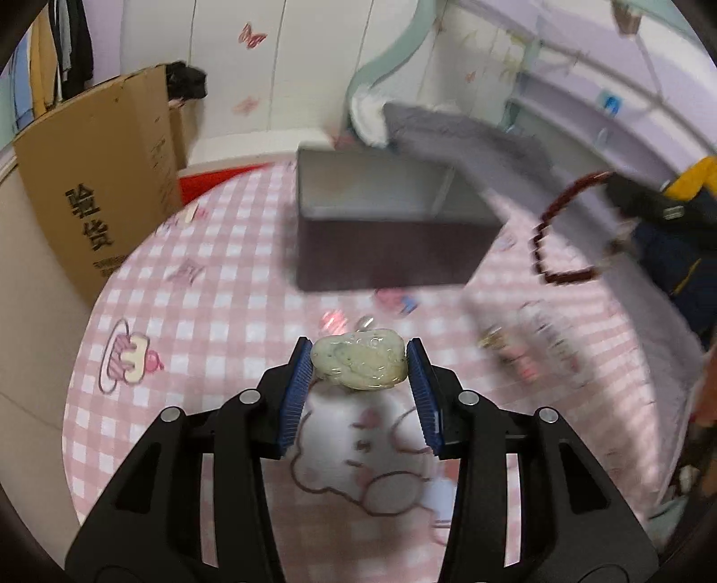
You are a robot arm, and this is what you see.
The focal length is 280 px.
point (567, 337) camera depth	20.0 cm
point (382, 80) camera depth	114.2 cm
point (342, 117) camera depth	125.4 cm
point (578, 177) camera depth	117.2 cm
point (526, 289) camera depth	23.1 cm
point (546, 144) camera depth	133.3 cm
